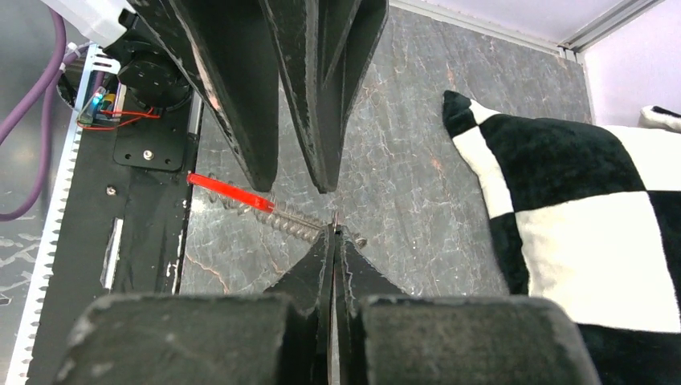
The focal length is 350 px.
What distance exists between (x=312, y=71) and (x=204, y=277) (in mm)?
338

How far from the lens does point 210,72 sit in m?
0.111

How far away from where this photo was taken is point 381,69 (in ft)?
1.739

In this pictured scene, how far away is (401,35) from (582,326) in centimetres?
47.7

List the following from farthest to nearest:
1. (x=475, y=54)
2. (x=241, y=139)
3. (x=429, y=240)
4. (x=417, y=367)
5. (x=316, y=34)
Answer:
(x=475, y=54)
(x=429, y=240)
(x=241, y=139)
(x=316, y=34)
(x=417, y=367)

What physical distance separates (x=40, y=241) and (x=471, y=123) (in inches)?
21.59

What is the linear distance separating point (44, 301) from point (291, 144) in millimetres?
301

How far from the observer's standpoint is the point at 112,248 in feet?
1.166

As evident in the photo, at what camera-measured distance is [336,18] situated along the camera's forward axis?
111mm

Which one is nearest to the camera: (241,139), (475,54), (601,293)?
(241,139)

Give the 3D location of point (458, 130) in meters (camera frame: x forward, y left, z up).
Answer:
(0.530, -0.182, 0.097)

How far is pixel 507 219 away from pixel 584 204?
0.328ft

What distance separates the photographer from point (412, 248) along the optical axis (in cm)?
47.6

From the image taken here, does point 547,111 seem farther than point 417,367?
Yes

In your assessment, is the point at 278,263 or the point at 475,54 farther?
the point at 475,54

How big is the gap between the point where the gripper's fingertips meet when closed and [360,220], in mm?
313

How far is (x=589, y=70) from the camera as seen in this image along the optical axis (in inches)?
28.37

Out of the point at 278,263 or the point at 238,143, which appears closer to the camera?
the point at 238,143

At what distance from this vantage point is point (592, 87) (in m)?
0.716

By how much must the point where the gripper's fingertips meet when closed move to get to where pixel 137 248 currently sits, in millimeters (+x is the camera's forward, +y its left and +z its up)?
(216, 211, -41)

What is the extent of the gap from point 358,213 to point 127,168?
276 millimetres

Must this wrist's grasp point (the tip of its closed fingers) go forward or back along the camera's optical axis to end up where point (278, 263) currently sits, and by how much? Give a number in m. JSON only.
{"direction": "forward", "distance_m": 0.263}

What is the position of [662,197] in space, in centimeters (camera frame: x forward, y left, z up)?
(38.9, -36.5, -0.5)

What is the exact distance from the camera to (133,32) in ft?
0.878

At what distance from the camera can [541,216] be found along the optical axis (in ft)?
1.473

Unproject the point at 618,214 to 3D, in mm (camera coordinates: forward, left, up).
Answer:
(392, -319, -24)

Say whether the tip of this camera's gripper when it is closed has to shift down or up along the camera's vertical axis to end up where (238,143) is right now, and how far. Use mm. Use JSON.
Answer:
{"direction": "up", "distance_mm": 35}
